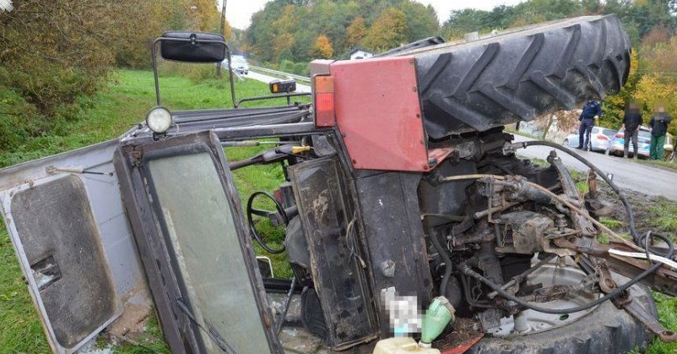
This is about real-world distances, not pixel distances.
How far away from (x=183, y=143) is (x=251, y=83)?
2230 cm

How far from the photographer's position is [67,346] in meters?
3.23

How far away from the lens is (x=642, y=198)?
23.1ft

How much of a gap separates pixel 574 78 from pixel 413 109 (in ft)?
2.93

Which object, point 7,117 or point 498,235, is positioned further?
point 7,117

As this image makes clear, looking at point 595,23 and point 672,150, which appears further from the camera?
point 672,150

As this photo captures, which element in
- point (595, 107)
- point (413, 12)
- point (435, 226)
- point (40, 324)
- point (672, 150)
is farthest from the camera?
point (413, 12)

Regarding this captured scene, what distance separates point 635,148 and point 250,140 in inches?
500

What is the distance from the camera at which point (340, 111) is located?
2633 mm

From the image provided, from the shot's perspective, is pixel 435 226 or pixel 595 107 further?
pixel 595 107

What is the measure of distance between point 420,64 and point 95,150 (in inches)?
88.8

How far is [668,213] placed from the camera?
608cm

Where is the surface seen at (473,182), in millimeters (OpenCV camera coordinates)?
(745, 28, 2982)

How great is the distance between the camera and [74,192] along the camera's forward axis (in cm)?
339

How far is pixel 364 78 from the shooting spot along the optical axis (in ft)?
8.38

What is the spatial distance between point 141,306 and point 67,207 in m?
0.97

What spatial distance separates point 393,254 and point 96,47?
8511 mm

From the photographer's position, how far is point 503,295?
8.71ft

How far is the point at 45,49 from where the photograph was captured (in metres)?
8.20

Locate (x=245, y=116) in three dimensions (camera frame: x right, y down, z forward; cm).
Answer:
(-69, -45, 405)

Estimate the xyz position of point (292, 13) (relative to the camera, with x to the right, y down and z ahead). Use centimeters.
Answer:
(-611, -2185, 7288)

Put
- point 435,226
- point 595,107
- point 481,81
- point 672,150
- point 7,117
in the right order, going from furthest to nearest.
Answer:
point 672,150 > point 595,107 > point 7,117 > point 435,226 > point 481,81

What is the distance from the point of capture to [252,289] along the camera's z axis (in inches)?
92.2
